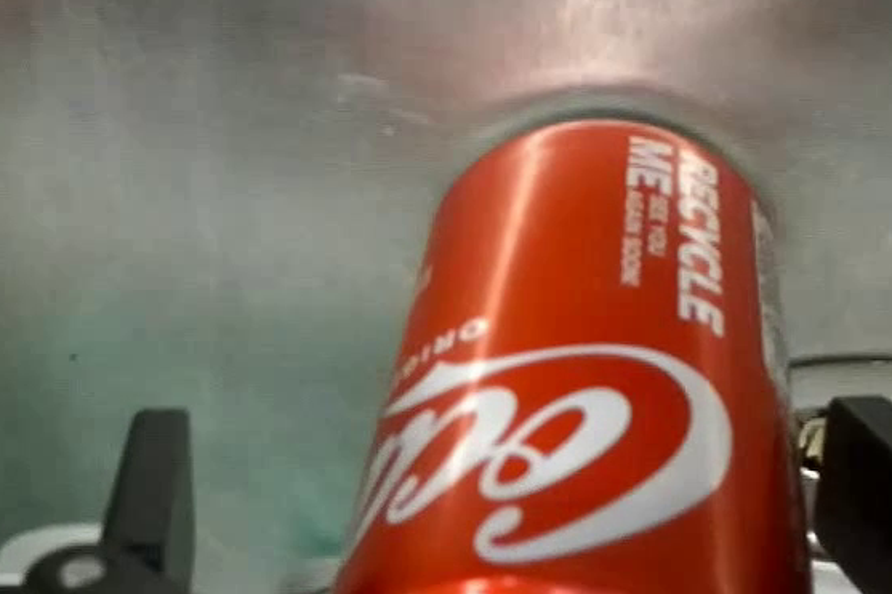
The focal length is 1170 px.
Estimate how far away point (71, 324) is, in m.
0.23
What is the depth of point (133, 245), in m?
0.22
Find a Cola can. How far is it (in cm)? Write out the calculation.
Position in the image: (577, 282)
Edge pixels: (380, 420), (787, 412)
Apparent size = √((787 − 380)² + (420 − 412)²) = 407 px
Physical size ≈ 5.1 cm
Depth = focal length × physical size / apparent size = 1170 × 5.1 / 407 = 14.7 cm
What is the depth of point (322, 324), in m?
0.23
